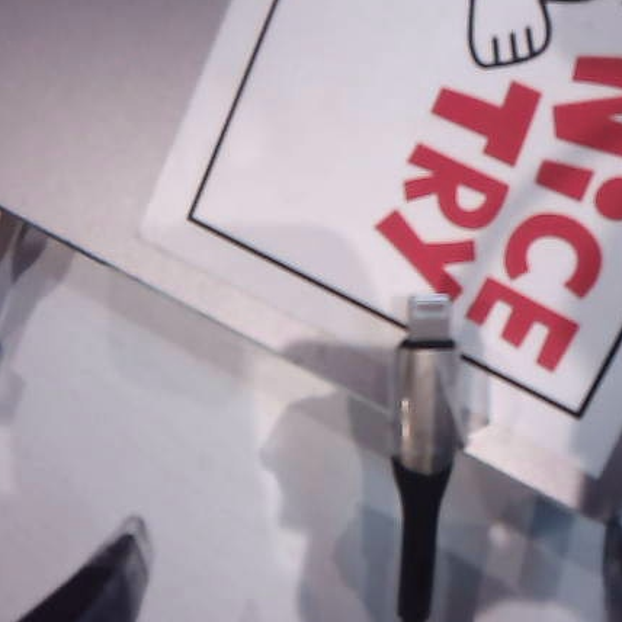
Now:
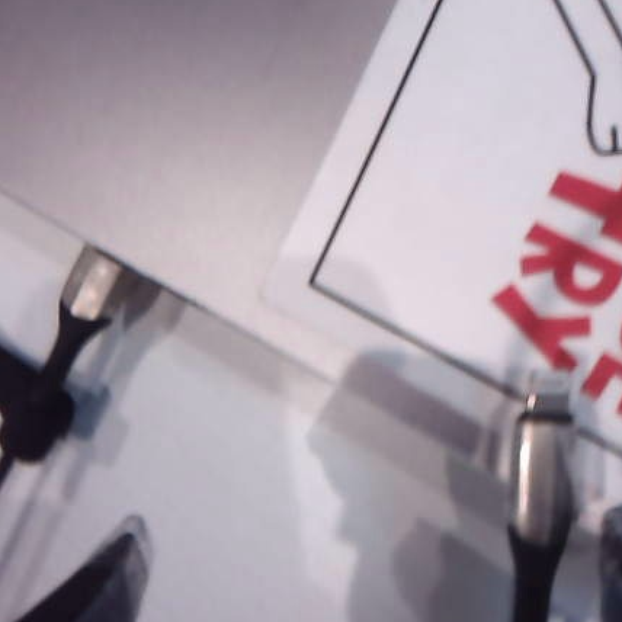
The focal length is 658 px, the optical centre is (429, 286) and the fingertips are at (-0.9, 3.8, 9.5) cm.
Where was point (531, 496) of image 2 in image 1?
[412, 424]
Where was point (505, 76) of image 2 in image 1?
out of view
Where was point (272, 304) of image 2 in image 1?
[152, 243]
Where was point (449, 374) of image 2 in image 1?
[335, 307]
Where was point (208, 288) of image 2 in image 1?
[85, 231]
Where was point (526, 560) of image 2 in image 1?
[410, 493]
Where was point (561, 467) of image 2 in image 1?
[441, 393]
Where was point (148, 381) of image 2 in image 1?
[41, 333]
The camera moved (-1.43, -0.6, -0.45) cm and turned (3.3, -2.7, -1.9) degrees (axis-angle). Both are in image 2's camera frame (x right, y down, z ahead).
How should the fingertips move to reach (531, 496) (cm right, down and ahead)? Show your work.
Match in image 1: (412, 424)
Lens distortion: small
Without the rotation = (412, 424) rotated by (-3.3, 2.7, 1.9) degrees = (438, 464)
Disparity in x = 438 - 531 = -93 px
Pixels from centre = 438 - 429 = 9 px
Depth = (focal length * move right - pixels from centre * move ahead) / disparity = (658 * (-1.43) - 9 * (-0.45)) / (-93) = (-940.94 - (-4.05)) / (-93) = -936.89 / (-93) = 10.1 cm
Right of the camera = (x - centre x) * depth / focal length = (531 - 429) * 10.1 / 658 = 1.6 cm
Down from the camera = (y - centre y) * depth / focal length = (496 - 286) * 10.1 / 658 = 3.2 cm
From the fingertips = (right, down, depth) - fingertips = (1.6, 3.2, 10.1) - (-0.9, 3.8, 9.5) = (2.5, -0.6, 0.6) cm
Is that point where the fingertips would close? maybe
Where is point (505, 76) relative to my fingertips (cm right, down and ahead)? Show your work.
Match in image 1: out of view, so can't triangulate
Depth ~ 11.7 cm
Right of the camera = (x - centre x) * depth / focal length = (505 - 429) * 11.7 / 658 = 1.4 cm
Down from the camera = (y - centre y) * depth / focal length = (76 - 286) * 11.7 / 658 = -3.7 cm
From the fingertips = (right, down, depth) - fingertips = (1.4, -3.7, 11.7) - (-0.9, 3.8, 9.5) = (2.3, -7.5, 2.2) cm
Is that point where the fingertips would close? no
